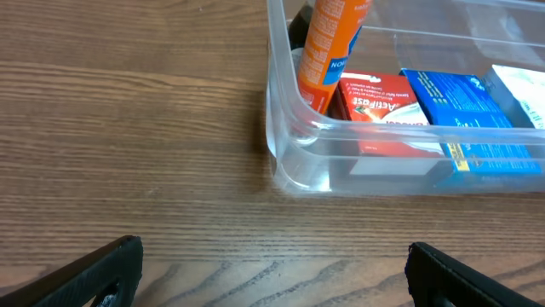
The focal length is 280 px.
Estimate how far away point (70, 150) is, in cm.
19.7
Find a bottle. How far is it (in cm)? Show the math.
Location: (332, 43)
Endpoints: (306, 40), (347, 57)
Size in pixels = √((347 - 306)² + (57 - 40)²) = 44 px
Real size ≈ 2.7 cm
Distance = focal length × real size / size in pixels = 280 × 2.7 / 44 = 17.2 cm
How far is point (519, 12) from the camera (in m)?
0.22
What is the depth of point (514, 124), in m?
0.23
